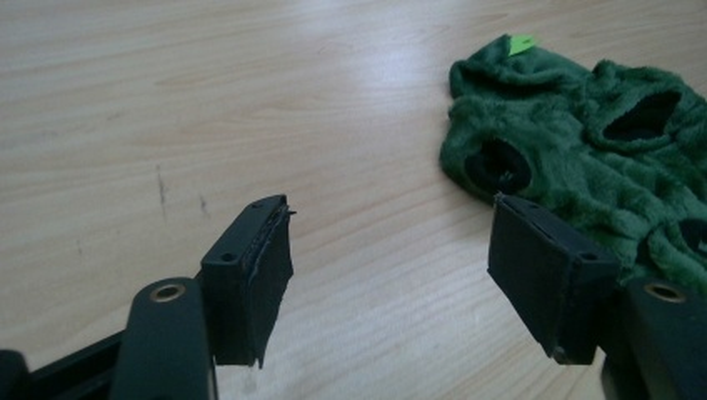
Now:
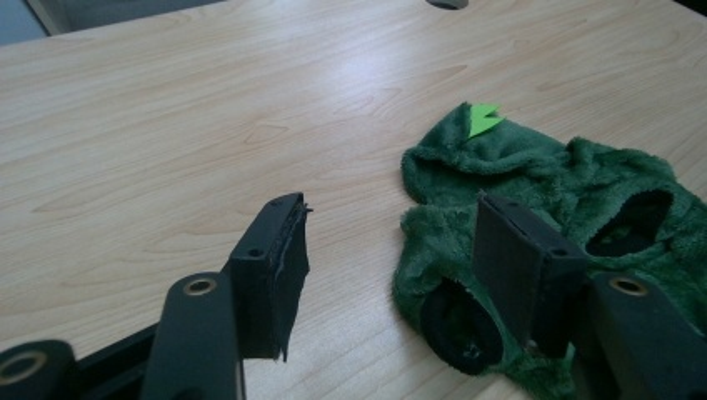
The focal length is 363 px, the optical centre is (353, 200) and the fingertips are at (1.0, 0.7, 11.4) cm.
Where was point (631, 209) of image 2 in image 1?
[644, 108]
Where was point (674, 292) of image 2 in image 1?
[676, 173]
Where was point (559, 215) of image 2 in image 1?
[582, 116]
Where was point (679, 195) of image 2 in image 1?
[686, 93]
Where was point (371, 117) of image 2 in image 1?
[423, 44]
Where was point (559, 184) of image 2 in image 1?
[584, 91]
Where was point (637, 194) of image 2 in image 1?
[651, 95]
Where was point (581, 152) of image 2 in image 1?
[605, 69]
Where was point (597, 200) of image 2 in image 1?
[615, 100]
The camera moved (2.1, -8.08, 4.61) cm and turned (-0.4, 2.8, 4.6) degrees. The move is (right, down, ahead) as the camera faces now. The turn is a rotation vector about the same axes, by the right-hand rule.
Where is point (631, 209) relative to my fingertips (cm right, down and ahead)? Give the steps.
In image 1: (644, 108)
Lens distortion: small
Without the rotation = (644, 108) rotated by (0.4, -2.8, -4.6) degrees = (608, 87)
Parallax in y = 87 − 209 = -122 px
Pixels from centre = 87 − 200 = -113 px
Depth = (focal length × move down − pixels from centre × move ahead) ÷ parallax = (363 × (-8.08) − (-113) × 4.61) ÷ (-122) = (-2933.04 − (-520.93)) ÷ (-122) = -2412.11 ÷ (-122) = 19.8 cm
Right of the camera = (x − centre x) × depth ÷ focal length = (631 − 353) × 19.8 ÷ 363 = 15.2 cm
Down from the camera = (y − centre y) × depth ÷ focal length = (209 − 200) × 19.8 ÷ 363 = 0.5 cm
From the fingertips = (right, down, depth) − fingertips = (15.2, 0.5, 19.8) − (1.0, 0.7, 11.4) = (14.2, -0.2, 8.4) cm
Between the fingers? no
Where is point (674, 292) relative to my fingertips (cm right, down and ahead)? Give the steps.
In image 1: (676, 173)
Lens distortion: small
Without the rotation = (676, 173) rotated by (0.4, -2.8, -4.6) degrees = (643, 147)
Parallax in y = 147 − 292 = -145 px
Pixels from centre = 147 − 200 = -53 px
Depth = (focal length × move down − pixels from centre × move ahead) ÷ parallax = (363 × (-8.08) − (-53) × 4.61) ÷ (-145) = (-2933.04 − (-244.33)) ÷ (-145) = -2688.71 ÷ (-145) = 18.5 cm
Right of the camera ≈ 16.5 cm
Down from the camera ≈ 4.8 cm
From the fingertips = (right, down, depth) − fingertips = (16.5, 4.8, 18.5) − (1.0, 0.7, 11.4) = (15.5, 4.1, 7.1) cm
Between the fingers? no
